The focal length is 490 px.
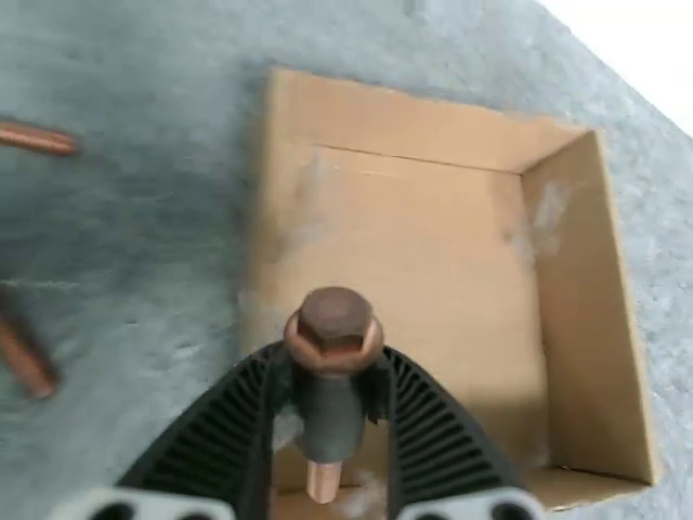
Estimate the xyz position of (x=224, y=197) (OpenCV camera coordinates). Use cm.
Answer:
(-5.9, -2.7, 21.3)

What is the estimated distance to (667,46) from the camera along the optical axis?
29.6cm

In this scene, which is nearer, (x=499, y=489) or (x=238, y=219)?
(x=499, y=489)

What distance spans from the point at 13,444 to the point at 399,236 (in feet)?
0.56

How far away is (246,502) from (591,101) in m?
0.31

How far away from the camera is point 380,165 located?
0.24m

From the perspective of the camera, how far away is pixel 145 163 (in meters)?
0.20

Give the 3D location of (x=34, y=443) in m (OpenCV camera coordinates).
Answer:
(-0.111, 0.063, 0.167)

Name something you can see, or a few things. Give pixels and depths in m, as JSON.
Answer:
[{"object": "bolt", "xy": [335, 323], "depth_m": 0.106}, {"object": "cardboard box", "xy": [569, 282], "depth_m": 0.230}, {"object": "dark sleeve", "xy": [327, 419], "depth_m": 0.114}]

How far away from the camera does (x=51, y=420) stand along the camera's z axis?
170mm

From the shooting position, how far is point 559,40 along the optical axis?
31.2 cm

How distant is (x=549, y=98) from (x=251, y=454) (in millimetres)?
281

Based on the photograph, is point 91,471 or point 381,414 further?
point 91,471

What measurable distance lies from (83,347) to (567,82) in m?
0.30

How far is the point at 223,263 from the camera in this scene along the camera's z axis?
204 mm

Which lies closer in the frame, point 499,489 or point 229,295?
point 499,489

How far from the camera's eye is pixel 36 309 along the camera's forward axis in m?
0.18

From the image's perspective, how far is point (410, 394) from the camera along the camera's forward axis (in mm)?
104
